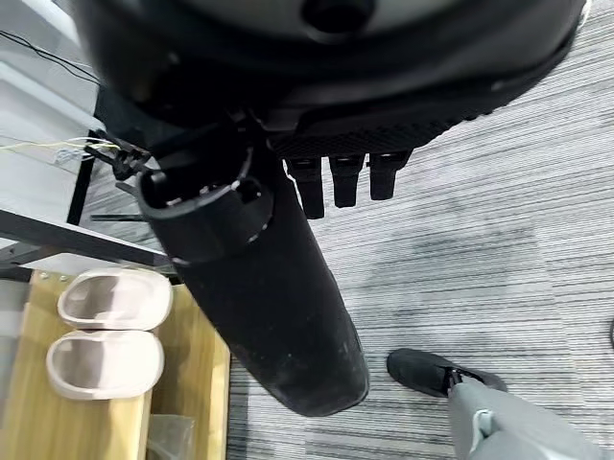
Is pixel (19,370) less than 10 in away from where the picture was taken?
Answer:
no
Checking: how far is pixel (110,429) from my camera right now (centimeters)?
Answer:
about 43.6 cm
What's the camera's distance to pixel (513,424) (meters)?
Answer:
about 0.236 m
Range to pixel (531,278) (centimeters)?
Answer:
about 53.7 cm
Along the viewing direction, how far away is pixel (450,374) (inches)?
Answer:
about 20.2 in
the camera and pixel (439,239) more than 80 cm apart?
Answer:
no
